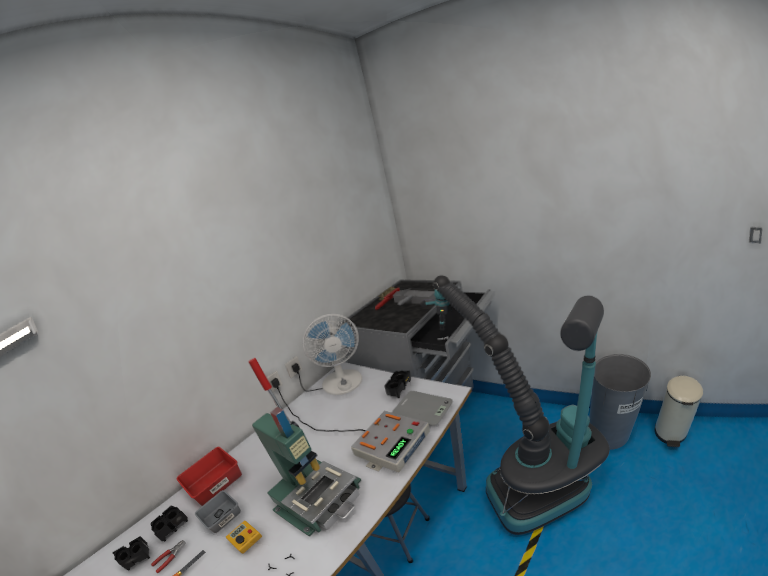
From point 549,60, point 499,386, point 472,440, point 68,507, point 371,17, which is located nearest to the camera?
point 68,507

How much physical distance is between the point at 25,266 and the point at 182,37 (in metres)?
1.103

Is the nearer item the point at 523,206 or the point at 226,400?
the point at 226,400

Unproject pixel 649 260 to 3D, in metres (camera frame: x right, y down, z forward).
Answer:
(1.443, -0.149, 1.450)

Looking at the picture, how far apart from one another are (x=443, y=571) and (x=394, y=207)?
86.43 inches

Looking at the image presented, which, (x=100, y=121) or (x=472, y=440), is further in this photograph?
(x=472, y=440)

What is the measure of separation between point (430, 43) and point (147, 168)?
5.454ft

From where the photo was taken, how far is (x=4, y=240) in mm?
580

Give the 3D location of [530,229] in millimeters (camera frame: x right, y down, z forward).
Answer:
(840, -335, 1806)

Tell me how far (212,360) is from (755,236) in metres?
2.735

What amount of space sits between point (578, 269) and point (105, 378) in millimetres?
2302

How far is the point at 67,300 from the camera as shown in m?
0.788

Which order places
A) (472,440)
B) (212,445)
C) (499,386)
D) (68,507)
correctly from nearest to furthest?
(68,507), (212,445), (472,440), (499,386)

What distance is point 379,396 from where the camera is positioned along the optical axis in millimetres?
1518

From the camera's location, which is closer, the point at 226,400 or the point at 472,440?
the point at 226,400

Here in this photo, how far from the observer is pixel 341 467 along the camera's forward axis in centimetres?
113.9

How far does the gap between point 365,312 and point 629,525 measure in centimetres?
192.1

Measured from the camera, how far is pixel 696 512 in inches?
36.86

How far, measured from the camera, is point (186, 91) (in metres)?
1.076

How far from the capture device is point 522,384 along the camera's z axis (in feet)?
4.209

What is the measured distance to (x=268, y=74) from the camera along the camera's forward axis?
1.394m

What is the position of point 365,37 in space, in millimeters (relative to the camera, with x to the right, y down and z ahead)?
(-123, -1664, 1829)

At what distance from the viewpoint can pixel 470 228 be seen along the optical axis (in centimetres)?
202.2
